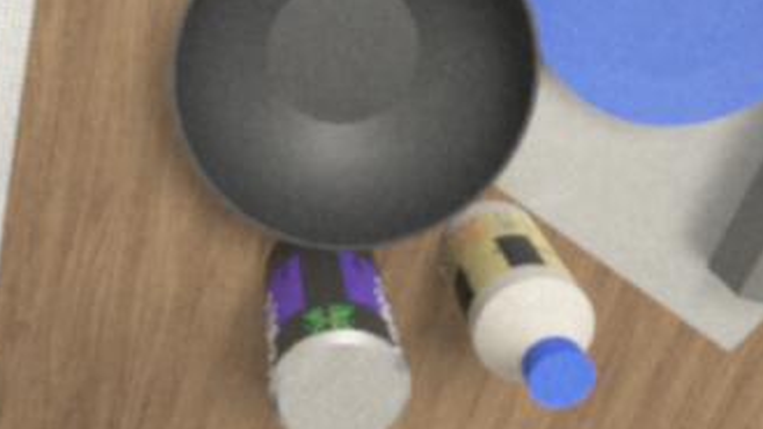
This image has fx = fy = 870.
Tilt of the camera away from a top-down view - 26°
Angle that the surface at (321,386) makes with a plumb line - 90°
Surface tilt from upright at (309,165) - 53°
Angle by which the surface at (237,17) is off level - 36°
